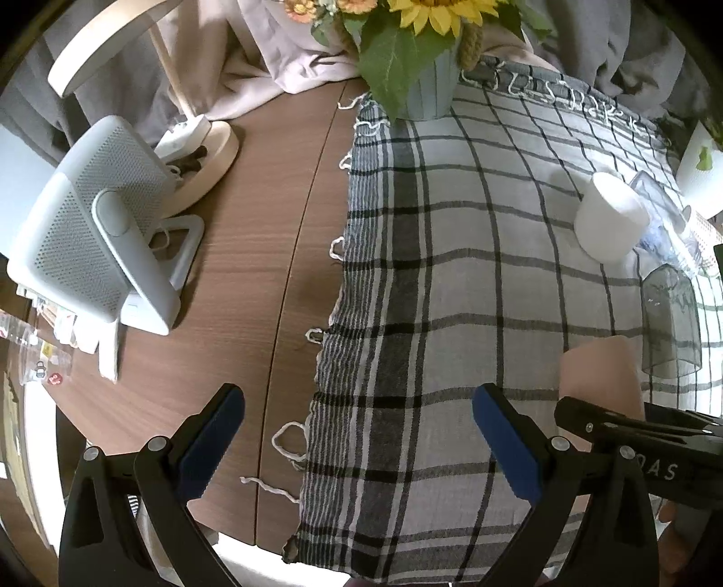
Along the viewing direction, how far away is the spot at pixel 158,249? Use m. Answer in JSON.
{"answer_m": 0.268}
Tell me if the spot at pixel 530,383 is nearer to the camera than 0.09 meters. Answer in JSON.
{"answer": false}
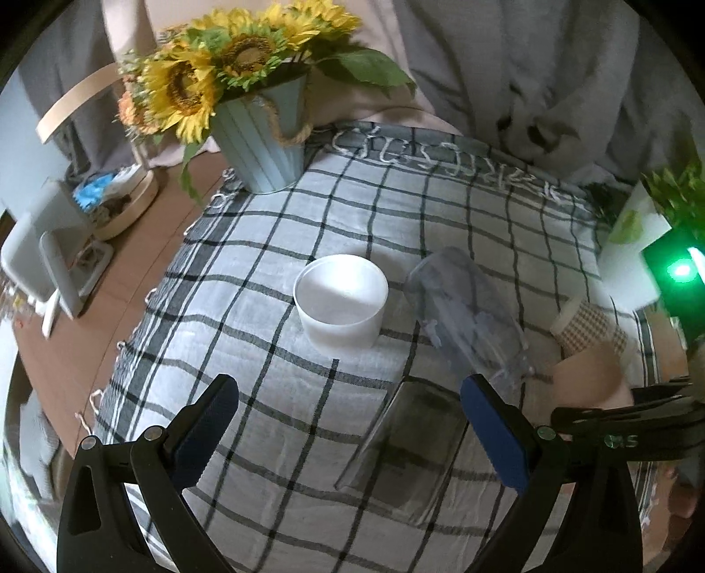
Along the viewing direction, how far away is the spot at pixel 240,234? Use m. Answer in JSON.
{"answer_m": 0.313}
Tell me if the spot at pixel 167,187 is nearer to the camera than 0.2 meters. Answer in JSON.
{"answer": false}
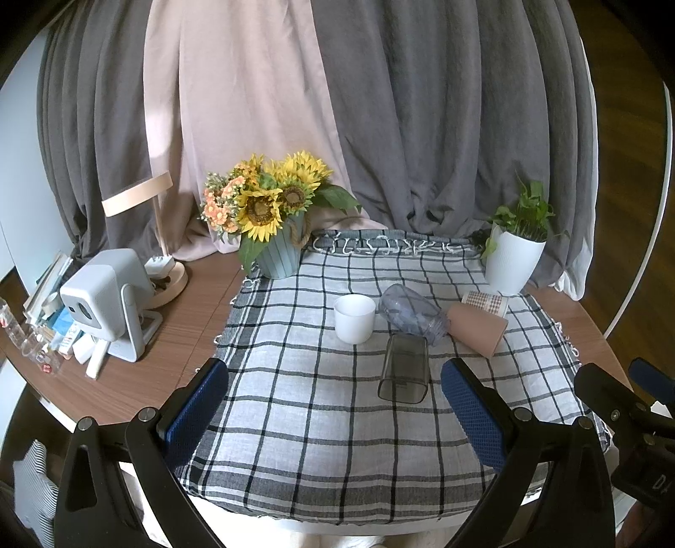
Along the viewing direction, how far away is the spot at pixel 142,211? Use m. Answer in JSON.
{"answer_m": 0.656}
Tell me if the spot at pixel 438,180 is nearer to the camera than 0.7 meters. Answer in JSON.
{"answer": true}
